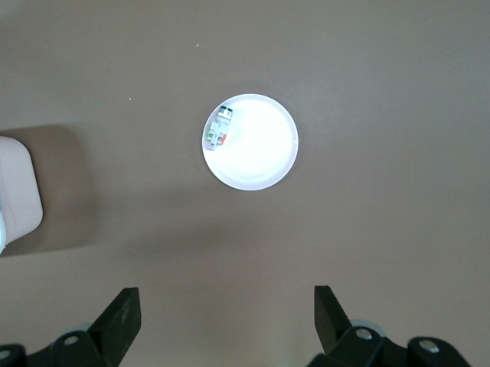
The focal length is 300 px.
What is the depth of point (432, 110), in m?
0.57
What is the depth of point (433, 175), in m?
0.59
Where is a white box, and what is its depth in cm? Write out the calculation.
Pixel: (21, 208)
Edge pixels: (21, 144), (21, 236)
Apparent size = 236 - 144 = 92 px
Real size ~ 17.7 cm
Distance = focal length * real size / apparent size = 300 * 17.7 / 92 = 57.7 cm
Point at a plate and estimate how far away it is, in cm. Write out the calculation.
Pixel: (256, 156)
Edge pixels: (202, 142), (298, 142)
Apparent size = 298 - 202 = 96 px
Real size ~ 18.5 cm
Distance = focal length * real size / apparent size = 300 * 18.5 / 96 = 57.8 cm
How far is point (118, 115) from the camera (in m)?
0.58
